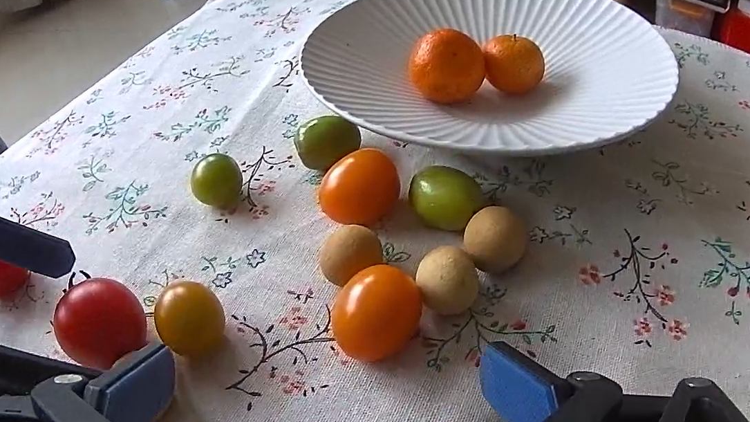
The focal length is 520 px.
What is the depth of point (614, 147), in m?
0.241
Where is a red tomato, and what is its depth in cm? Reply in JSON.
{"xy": [98, 315], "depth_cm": 18.4}
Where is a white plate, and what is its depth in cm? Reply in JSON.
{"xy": [609, 78], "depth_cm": 24.1}
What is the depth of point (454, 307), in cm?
17.9
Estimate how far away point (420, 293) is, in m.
0.180
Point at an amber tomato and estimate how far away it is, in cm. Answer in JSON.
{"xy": [379, 306], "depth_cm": 17.3}
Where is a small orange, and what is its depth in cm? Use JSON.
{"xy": [448, 59], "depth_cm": 25.2}
